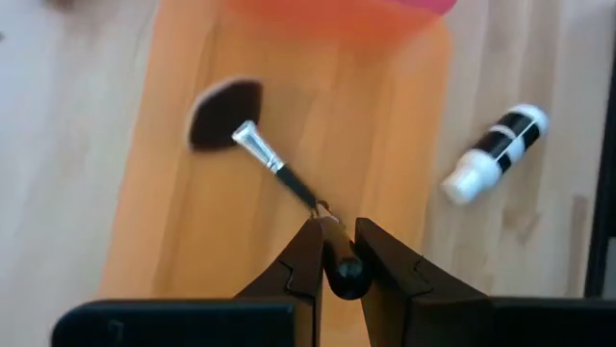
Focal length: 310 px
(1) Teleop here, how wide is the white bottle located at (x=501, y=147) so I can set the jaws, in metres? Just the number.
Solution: 0.031
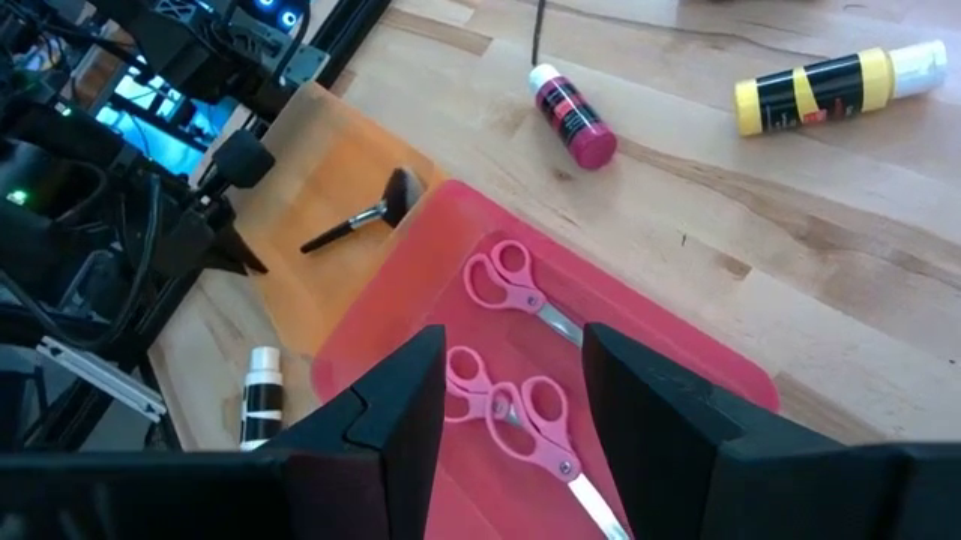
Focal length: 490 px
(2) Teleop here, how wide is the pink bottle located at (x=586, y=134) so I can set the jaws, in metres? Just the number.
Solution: 0.029
